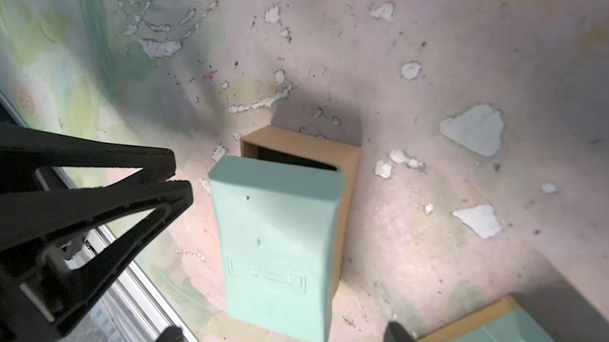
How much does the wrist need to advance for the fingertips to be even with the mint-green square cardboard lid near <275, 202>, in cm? 3.6 centimetres
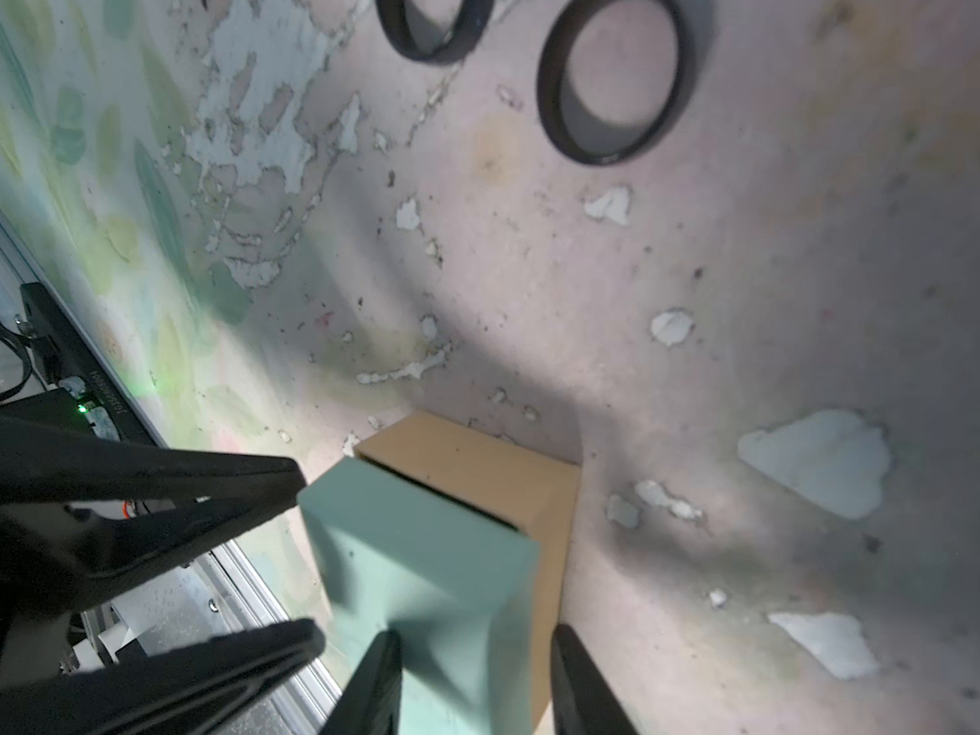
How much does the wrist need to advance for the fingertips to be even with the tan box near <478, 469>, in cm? 2.3 centimetres
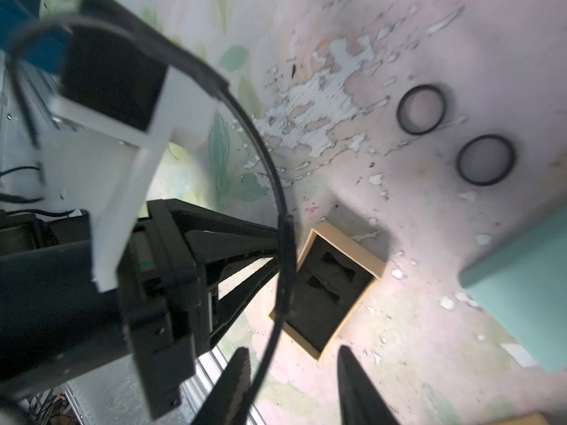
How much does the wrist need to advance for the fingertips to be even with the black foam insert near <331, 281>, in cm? 6.3 centimetres
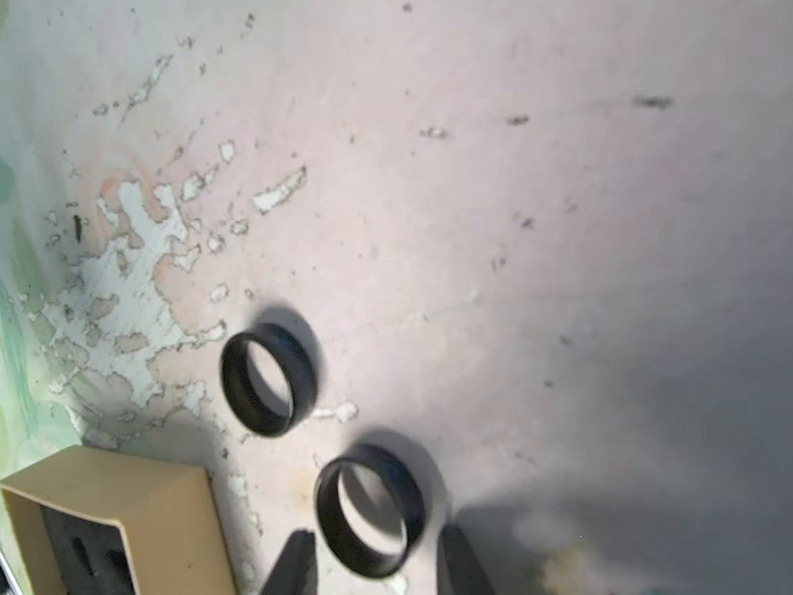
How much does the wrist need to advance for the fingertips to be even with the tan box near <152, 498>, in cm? 2.4 centimetres
